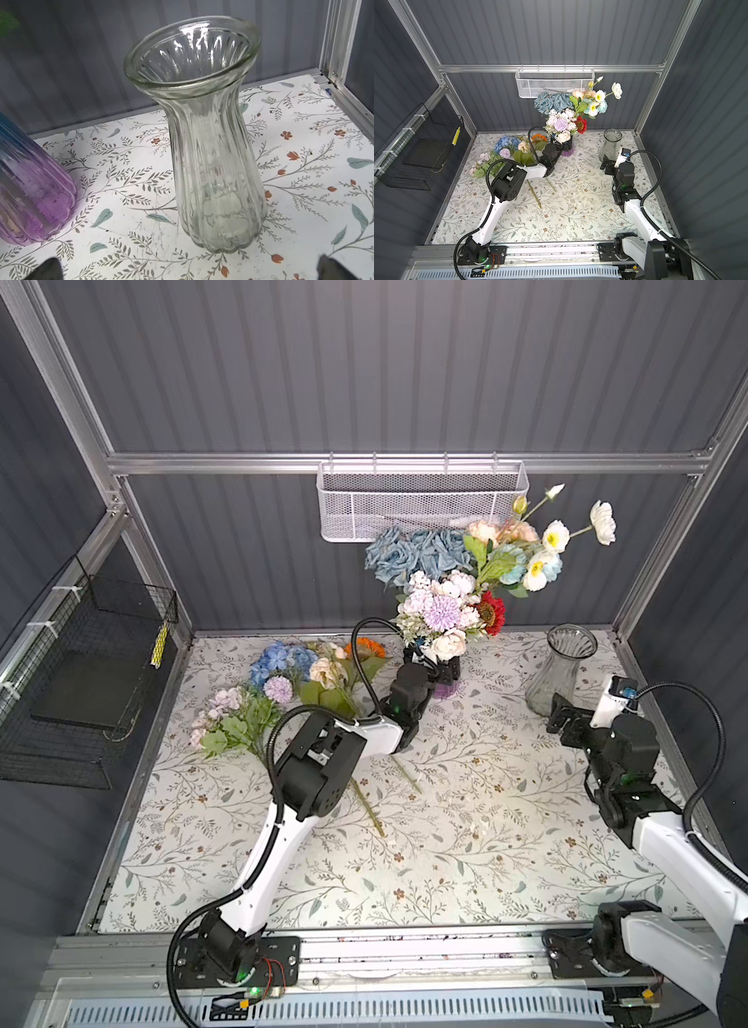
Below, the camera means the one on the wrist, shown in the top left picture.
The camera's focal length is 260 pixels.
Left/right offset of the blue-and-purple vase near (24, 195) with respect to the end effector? 0.194 meters left.
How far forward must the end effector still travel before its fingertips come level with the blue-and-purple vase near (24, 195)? 0.177 meters.
